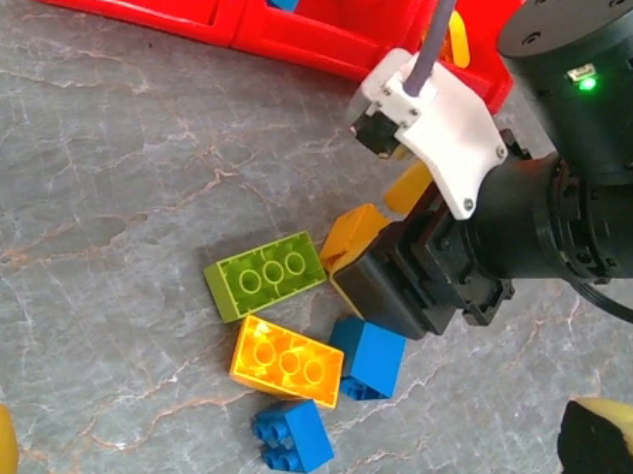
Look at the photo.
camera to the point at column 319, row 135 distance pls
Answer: ~38.7 centimetres
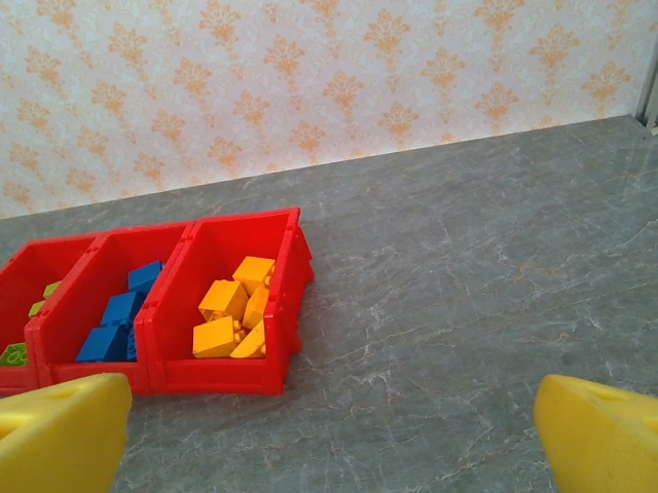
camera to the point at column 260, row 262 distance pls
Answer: ~43.4 centimetres
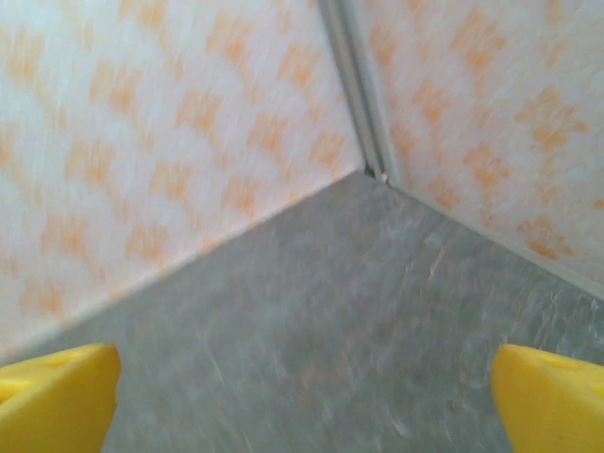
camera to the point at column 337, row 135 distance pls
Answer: ~54.3 centimetres
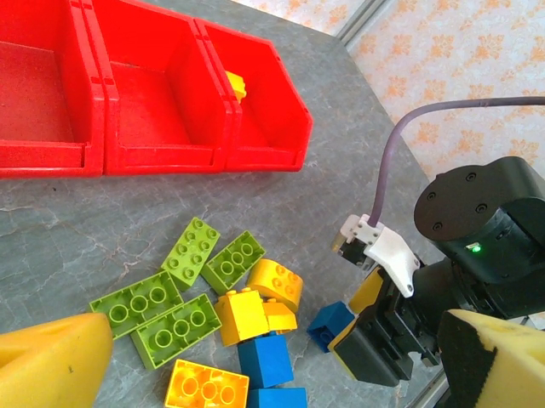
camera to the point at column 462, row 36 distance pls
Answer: ~69.2 centimetres
